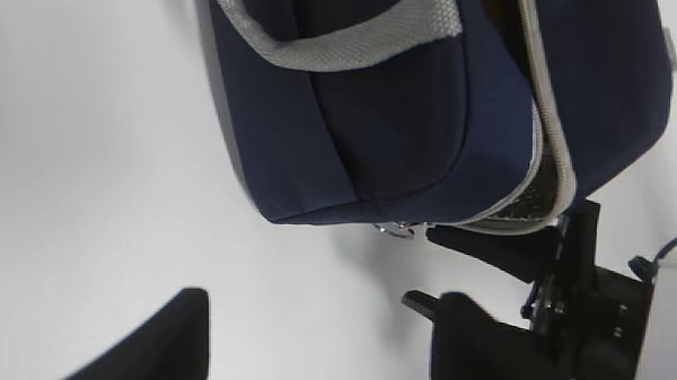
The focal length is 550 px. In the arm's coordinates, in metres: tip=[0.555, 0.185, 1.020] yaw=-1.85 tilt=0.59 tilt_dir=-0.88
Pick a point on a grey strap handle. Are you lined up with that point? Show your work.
Grey strap handle: pixel (424, 17)
Where the gripper would land: (180, 283)
Error right in the image ~ 0.046 m
Error up in the image ~ 0.094 m
Image right, in the arm's axes = (cos(yaw), sin(yaw)) = (cos(-1.85), sin(-1.85)) = (-0.276, -0.961)
Image up, in the arm's axes = (-sin(yaw), cos(yaw)) = (0.961, -0.276)
Move = error right * image right + error up * image up = 0.046 * (-0.276, -0.961) + 0.094 * (0.961, -0.276) = (0.078, -0.070) m
Goal = tip + move = (0.555, 0.185) + (0.078, -0.070) = (0.633, 0.115) m
Length of the move = sqrt(0.078**2 + (-0.070)**2) = 0.105 m
Lined up (within 0.02 m)? 0.105 >= 0.02, so no
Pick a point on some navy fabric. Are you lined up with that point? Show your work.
Navy fabric: pixel (610, 70)
Where the gripper would land: (180, 283)
Error right in the image ~ 0.145 m
Error up in the image ~ 0.094 m
Image right, in the arm's axes = (cos(yaw), sin(yaw)) = (cos(-1.85), sin(-1.85)) = (-0.276, -0.961)
Image up, in the arm's axes = (-sin(yaw), cos(yaw)) = (0.961, -0.276)
Move = error right * image right + error up * image up = 0.145 * (-0.276, -0.961) + 0.094 * (0.961, -0.276) = (0.050, -0.165) m
Goal = tip + move = (0.555, 0.185) + (0.050, -0.165) = (0.605, 0.020) m
Length of the move = sqrt(0.050**2 + (-0.165)**2) = 0.172 m
Lined up (within 0.02 m)? 0.172 >= 0.02, so no
